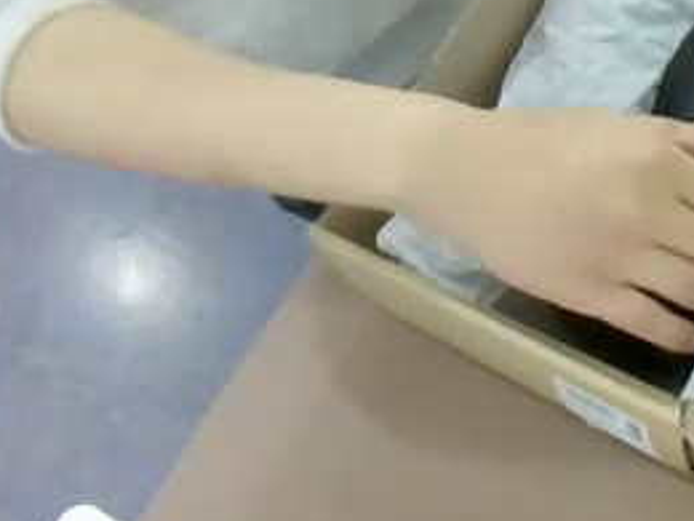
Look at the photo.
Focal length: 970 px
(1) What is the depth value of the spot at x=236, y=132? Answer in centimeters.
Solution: Roughly 43.6 cm.
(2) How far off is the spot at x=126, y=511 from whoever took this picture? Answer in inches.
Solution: 70.5 in from the camera.
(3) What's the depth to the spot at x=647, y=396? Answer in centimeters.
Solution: Close to 38.1 cm.
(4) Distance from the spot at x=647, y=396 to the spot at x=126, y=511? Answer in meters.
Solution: roughly 1.572 m
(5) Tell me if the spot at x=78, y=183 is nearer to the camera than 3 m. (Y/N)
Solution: Y
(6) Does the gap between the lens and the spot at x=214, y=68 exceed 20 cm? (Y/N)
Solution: Y
